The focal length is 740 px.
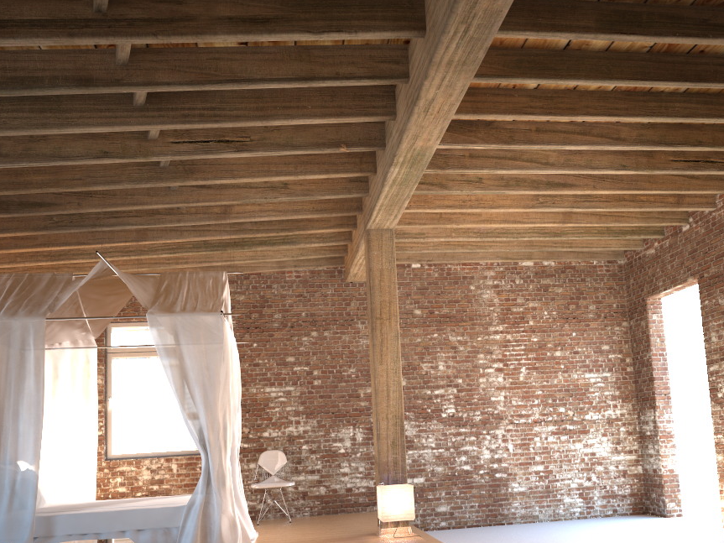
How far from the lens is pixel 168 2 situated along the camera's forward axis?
14.8 ft

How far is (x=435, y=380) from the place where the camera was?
399 inches

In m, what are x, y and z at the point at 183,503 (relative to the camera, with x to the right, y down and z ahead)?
(-1.54, 2.00, 6.33)

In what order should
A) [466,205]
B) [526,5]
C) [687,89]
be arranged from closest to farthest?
[526,5], [687,89], [466,205]

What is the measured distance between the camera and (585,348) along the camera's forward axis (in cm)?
1048

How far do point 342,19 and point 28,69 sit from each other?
6.63ft

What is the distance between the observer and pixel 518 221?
29.1 feet

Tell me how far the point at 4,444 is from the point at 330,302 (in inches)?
194

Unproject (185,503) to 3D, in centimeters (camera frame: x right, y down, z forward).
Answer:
(-151, 200, 629)

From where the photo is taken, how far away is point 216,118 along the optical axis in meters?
5.62

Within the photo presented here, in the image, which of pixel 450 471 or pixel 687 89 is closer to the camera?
pixel 687 89

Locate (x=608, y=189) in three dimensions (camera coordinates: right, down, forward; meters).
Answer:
(2.59, -0.86, 7.79)

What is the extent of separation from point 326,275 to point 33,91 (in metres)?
5.74

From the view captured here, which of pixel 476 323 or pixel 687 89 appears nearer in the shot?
pixel 687 89

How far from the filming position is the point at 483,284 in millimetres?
10536

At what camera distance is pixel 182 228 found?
27.5ft

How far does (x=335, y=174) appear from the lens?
6.87 metres

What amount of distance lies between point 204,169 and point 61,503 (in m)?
3.84

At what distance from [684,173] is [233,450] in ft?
17.6

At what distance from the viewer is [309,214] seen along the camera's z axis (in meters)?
7.98

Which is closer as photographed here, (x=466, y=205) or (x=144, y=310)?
(x=466, y=205)

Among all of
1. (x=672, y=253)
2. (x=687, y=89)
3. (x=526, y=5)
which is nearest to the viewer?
(x=526, y=5)

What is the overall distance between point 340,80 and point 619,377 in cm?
712
